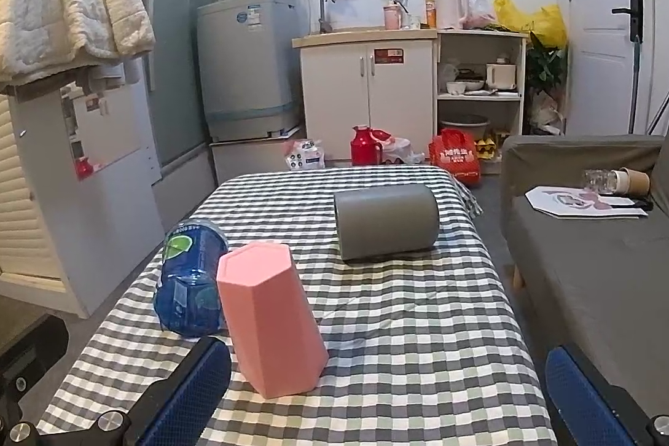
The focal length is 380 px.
Which vertical direction in the frame gets the pink hexagonal cup over to the grey cylinder? Answer: up
Horizontal direction for moving the blue plastic bottle to the red flask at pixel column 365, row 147? (left/right) Answer: right
Should the red flask go down or up in the frame in order to reach the pink hexagonal cup? Answer: down
left or right: which way does the grey cylinder go to reach the pink hexagonal cup? Answer: left
does moving the red flask to the blue plastic bottle mean bringing it closer to the camera or farther from the camera? Answer: closer
